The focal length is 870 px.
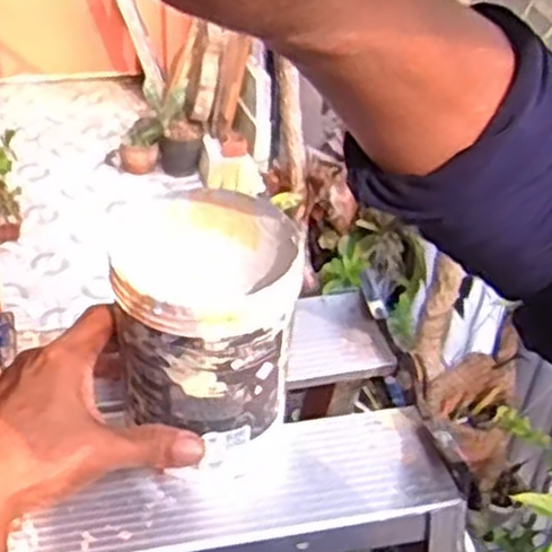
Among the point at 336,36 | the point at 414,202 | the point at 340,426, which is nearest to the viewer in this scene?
the point at 336,36

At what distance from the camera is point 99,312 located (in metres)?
0.513

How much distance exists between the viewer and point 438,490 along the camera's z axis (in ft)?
1.731

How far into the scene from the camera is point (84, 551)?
0.480 m

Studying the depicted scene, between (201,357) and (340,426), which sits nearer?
(201,357)

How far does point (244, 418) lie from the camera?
49.6 centimetres

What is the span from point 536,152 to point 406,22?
0.093 meters

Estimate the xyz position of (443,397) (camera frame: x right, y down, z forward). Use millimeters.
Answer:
(333, 246, 1770)

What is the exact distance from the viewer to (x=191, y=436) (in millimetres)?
490

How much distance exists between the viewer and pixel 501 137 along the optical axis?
1.180ft

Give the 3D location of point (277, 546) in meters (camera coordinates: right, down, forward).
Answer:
(0.001, 0.160, 0.508)

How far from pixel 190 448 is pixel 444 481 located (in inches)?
6.20

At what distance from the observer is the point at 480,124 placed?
0.353m

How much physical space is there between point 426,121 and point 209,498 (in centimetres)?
27.4

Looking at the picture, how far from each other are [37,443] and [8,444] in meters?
0.016

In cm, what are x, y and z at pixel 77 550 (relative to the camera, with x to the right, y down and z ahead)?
(-11.3, 15.6, 48.1)

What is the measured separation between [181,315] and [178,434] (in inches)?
3.44

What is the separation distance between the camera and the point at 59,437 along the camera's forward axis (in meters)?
0.460

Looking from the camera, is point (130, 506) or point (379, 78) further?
point (130, 506)

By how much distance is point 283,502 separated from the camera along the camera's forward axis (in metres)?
0.515

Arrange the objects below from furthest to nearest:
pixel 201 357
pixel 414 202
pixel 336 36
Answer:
pixel 201 357
pixel 414 202
pixel 336 36

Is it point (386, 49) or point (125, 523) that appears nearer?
point (386, 49)
